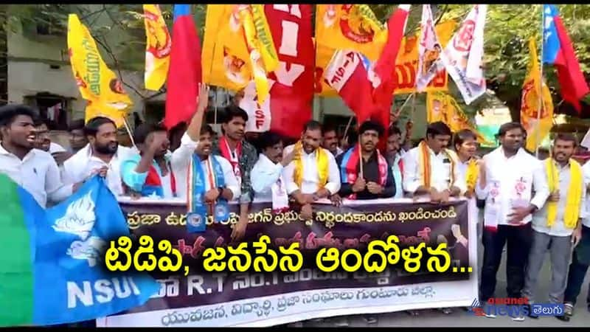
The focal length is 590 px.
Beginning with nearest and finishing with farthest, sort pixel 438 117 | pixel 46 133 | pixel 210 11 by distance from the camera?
pixel 210 11, pixel 46 133, pixel 438 117

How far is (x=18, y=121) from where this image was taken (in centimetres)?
373

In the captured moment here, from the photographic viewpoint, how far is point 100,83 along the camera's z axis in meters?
4.47

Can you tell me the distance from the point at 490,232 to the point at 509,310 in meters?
0.68

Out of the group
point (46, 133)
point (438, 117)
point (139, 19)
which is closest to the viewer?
point (46, 133)

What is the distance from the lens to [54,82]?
14.9 metres

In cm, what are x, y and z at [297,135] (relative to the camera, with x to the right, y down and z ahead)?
(2, -28, 529)

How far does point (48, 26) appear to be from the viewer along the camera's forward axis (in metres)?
10.6

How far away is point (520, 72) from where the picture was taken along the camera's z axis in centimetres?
1190

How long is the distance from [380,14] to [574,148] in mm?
4745

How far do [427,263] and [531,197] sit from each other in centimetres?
105

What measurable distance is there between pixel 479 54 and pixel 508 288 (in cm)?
208

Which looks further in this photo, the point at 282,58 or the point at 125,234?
the point at 282,58

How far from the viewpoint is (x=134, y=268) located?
154 inches

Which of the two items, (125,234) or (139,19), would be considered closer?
(125,234)

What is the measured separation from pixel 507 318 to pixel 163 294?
2.86m

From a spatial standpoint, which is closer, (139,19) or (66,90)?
(139,19)

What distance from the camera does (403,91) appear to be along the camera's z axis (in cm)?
600

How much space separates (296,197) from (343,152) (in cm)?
87

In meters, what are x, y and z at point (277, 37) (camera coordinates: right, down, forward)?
(-0.16, -1.16, 5.32)

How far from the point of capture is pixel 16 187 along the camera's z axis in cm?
364

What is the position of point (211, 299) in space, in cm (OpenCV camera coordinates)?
(-59, 95, 418)

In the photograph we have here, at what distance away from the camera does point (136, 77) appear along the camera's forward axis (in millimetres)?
12586
